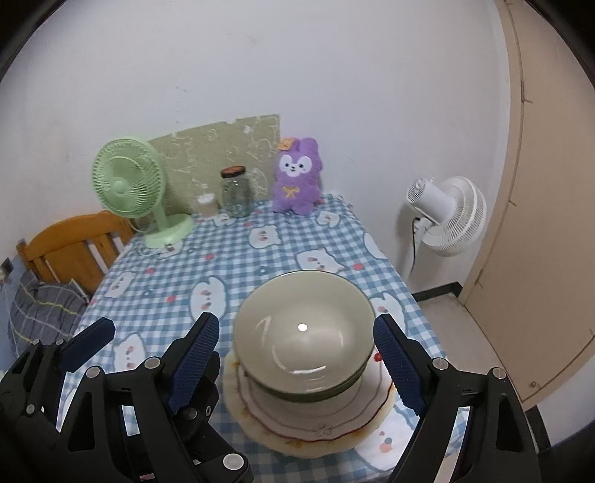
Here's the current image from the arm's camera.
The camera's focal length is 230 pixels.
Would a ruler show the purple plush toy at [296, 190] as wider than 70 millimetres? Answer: yes
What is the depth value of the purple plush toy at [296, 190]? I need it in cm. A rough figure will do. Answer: about 60 centimetres
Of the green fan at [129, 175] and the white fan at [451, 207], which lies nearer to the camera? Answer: the green fan
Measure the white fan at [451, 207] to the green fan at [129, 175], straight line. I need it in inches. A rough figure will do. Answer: about 35 inches
